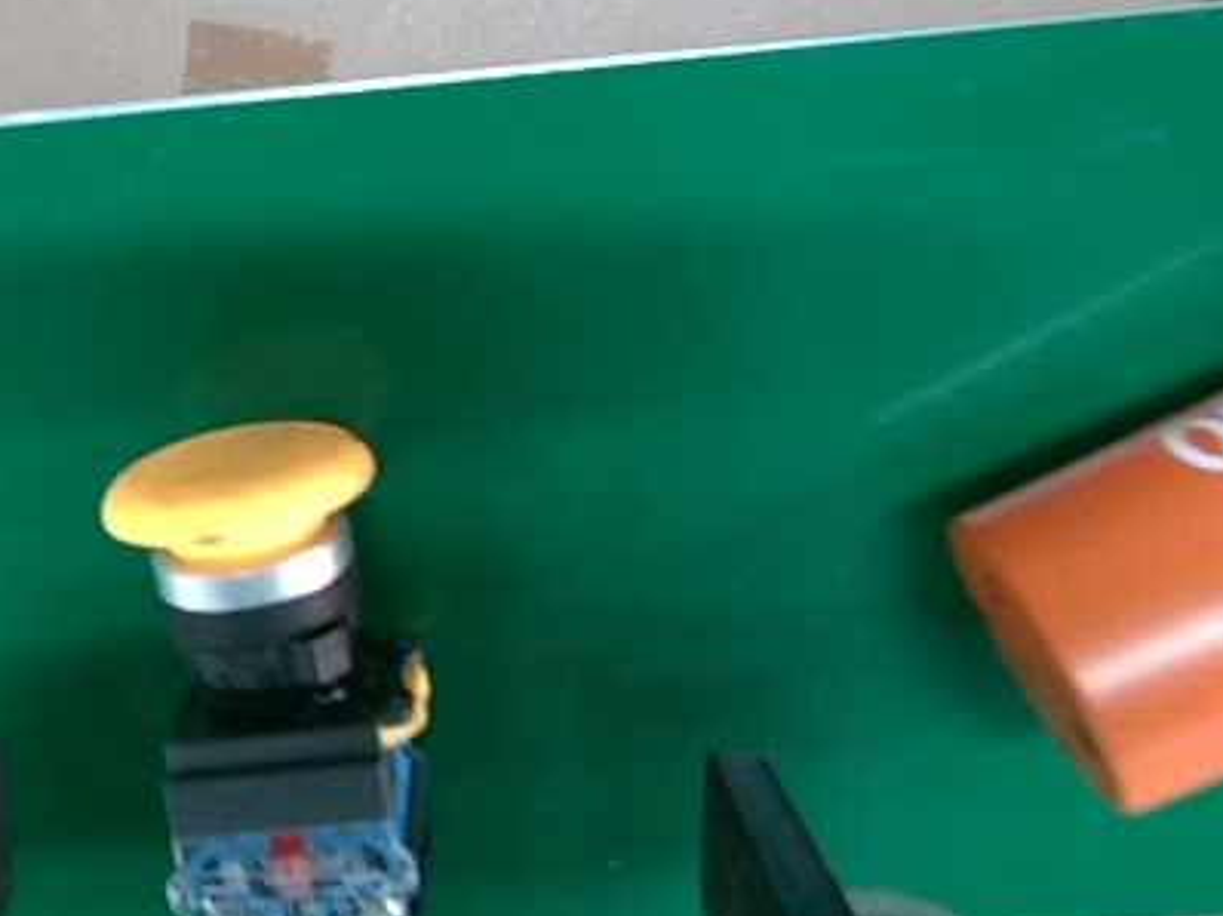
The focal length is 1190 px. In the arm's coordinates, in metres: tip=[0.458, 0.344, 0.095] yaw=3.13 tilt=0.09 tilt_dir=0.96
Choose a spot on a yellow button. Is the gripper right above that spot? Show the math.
Yellow button: pixel (259, 668)
Where the gripper would land: (365, 782)
Error right in the picture ≈ -0.015 m
Error up in the picture ≈ 0.015 m
Picture right, in the arm's axes = (cos(yaw), sin(yaw)) = (cos(3.13), sin(3.13)) = (-1.000, 0.012)
Picture up, in the arm's axes = (-sin(yaw), cos(yaw)) = (-0.012, -1.000)
Move = error right * picture right + error up * picture up = -0.015 * (-1.000, 0.012) + 0.015 * (-0.012, -1.000) = (0.015, -0.015) m
Goal = tip + move = (0.458, 0.344) + (0.015, -0.015) = (0.473, 0.329) m
Length of the move = sqrt(0.015^2 + (-0.015)^2) = 0.021 m
Lined up (within 0.02 m)? 0.021 >= 0.02, so no
